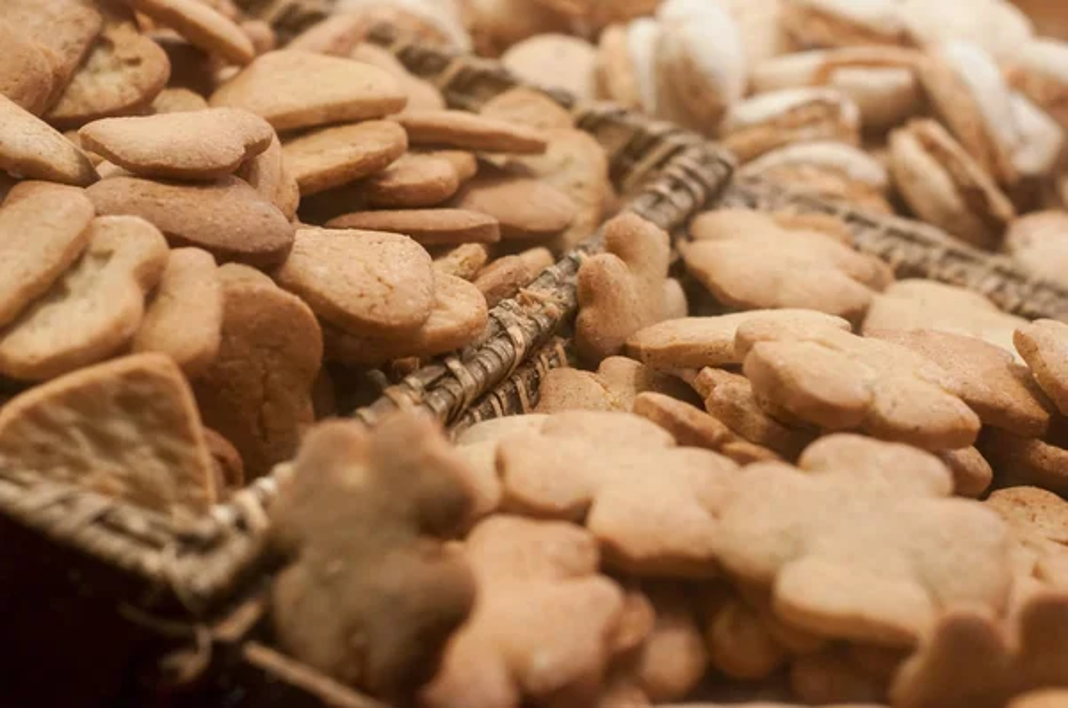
| spatial distance the golden brown cookie at (260,370) to the cookie with rounded lobes at (862,547) | 0.142 m |
| camera-to-golden brown cookie at (260,370) distance | 0.365 m |
| depth difference (the surface at (566,349) farther than the cookie with rounded lobes at (862,547)) | 0.116 m |
| distance camera to the surface at (342,436) | 0.317 m |
| the surface at (66,559) distance from lens | 0.318 m |
